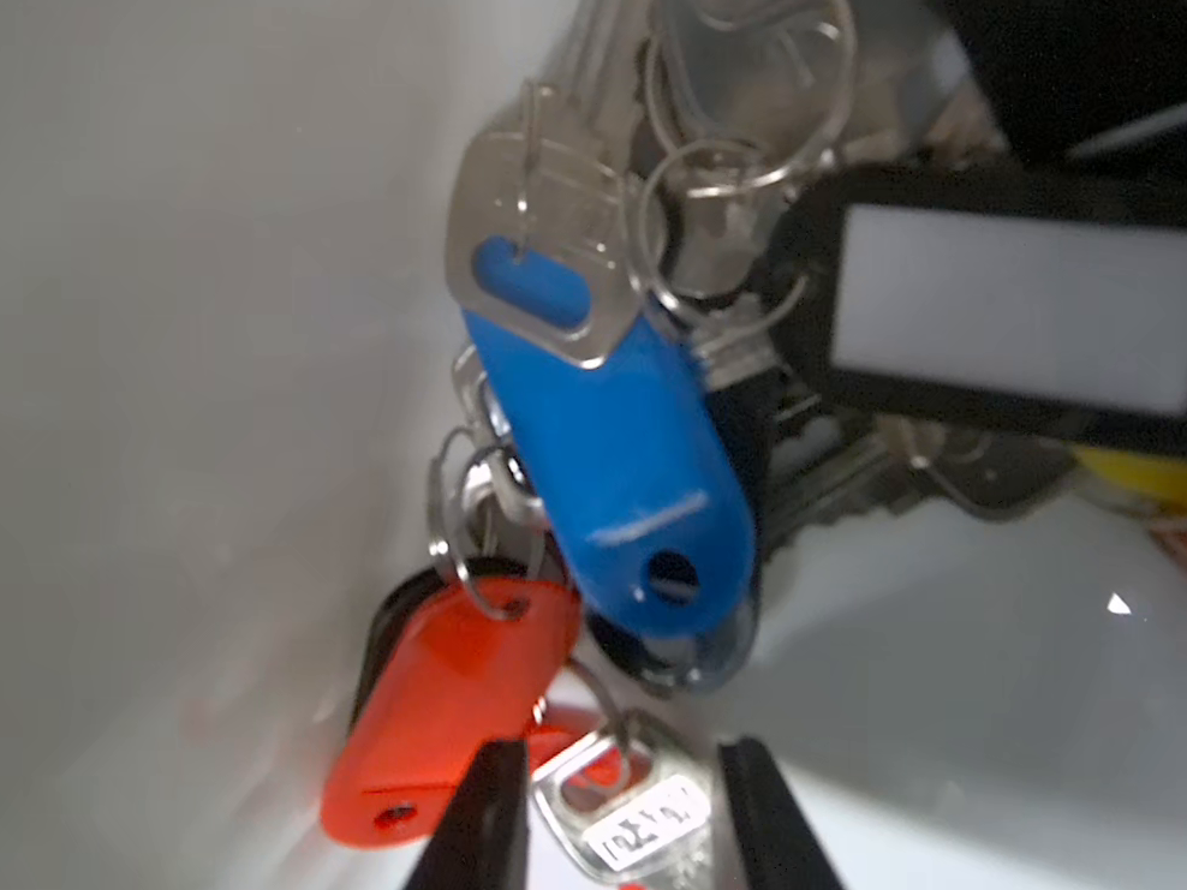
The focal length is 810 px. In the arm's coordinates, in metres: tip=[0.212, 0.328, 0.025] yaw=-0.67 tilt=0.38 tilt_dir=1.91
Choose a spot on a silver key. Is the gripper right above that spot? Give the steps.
Silver key: at (638, 822)
Where the gripper would land: (618, 722)
Error right in the image ≈ 0.003 m
Error up in the image ≈ -0.015 m
Image right, in the arm's axes = (cos(yaw), sin(yaw)) = (cos(-0.67), sin(-0.67)) = (0.784, -0.621)
Image up, in the arm's axes = (-sin(yaw), cos(yaw)) = (0.621, 0.784)
Move = error right × image right + error up × image up = 0.003 × (0.784, -0.621) + (-0.015) × (0.621, 0.784) = (-0.007, -0.014) m
Goal = tip + move = (0.212, 0.328) + (-0.007, -0.014) = (0.205, 0.314) m
Distance to move = √((-0.007)² + (-0.014)²) = 0.016 m
Lined up (within 0.02 m)? 0.016 < 0.02, so yes
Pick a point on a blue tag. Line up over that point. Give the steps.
Blue tag: at (606, 473)
Where the gripper would land: (618, 722)
Error right in the image ≈ 0.001 m
Error up in the image ≈ 0.036 m
Image right, in the arm's axes = (cos(yaw), sin(yaw)) = (cos(-0.67), sin(-0.67)) = (0.784, -0.621)
Image up, in the arm's axes = (-sin(yaw), cos(yaw)) = (0.621, 0.784)
Move = error right × image right + error up × image up = 0.001 × (0.784, -0.621) + 0.036 × (0.621, 0.784) = (0.023, 0.028) m
Goal = tip + move = (0.212, 0.328) + (0.023, 0.028) = (0.235, 0.356) m
Distance to move = √(0.023² + 0.028²) = 0.036 m
Lined up to begin with (within 0.02 m)? 0.036 ≥ 0.02, so no
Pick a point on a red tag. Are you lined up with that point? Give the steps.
Red tag: at (445, 709)
Where the gripper would land: (618, 722)
Error right in the image ≈ -0.019 m
Error up in the image ≈ 0.006 m
Image right, in the arm's axes = (cos(yaw), sin(yaw)) = (cos(-0.67), sin(-0.67)) = (0.784, -0.621)
Image up, in the arm's axes = (-sin(yaw), cos(yaw)) = (0.621, 0.784)
Move = error right × image right + error up × image up = -0.019 × (0.784, -0.621) + 0.006 × (0.621, 0.784) = (-0.011, 0.017) m
Goal = tip + move = (0.212, 0.328) + (-0.011, 0.017) = (0.201, 0.345) m
Distance to move = √((-0.011)² + 0.017²) = 0.02025 m
Lined up (within 0.02 m)? 0.02025 ≥ 0.02, so no
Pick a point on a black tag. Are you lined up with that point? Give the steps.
Black tag: at (1029, 322)
Where the gripper would land: (618, 722)
Error right in the image ≈ 0.040 m
Error up in the image ≈ 0.056 m
Image right, in the arm's axes = (cos(yaw), sin(yaw)) = (cos(-0.67), sin(-0.67)) = (0.784, -0.621)
Image up, in the arm's axes = (-sin(yaw), cos(yaw)) = (0.621, 0.784)
Move = error right × image right + error up × image up = 0.040 × (0.784, -0.621) + 0.056 × (0.621, 0.784) = (0.066, 0.019) m
Goal = tip + move = (0.212, 0.328) + (0.066, 0.019) = (0.278, 0.347) m
Distance to move = √(0.066² + 0.019²) = 0.069 m
Lined up (within 0.02 m)? 0.069 ≥ 0.02, so no
